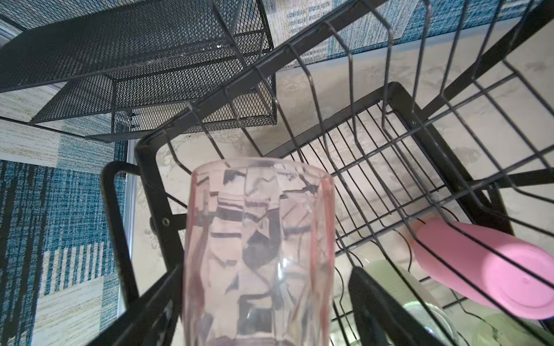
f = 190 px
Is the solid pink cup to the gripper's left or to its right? I'm going with right.
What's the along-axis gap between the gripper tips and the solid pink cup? The solid pink cup: 2.1 inches.
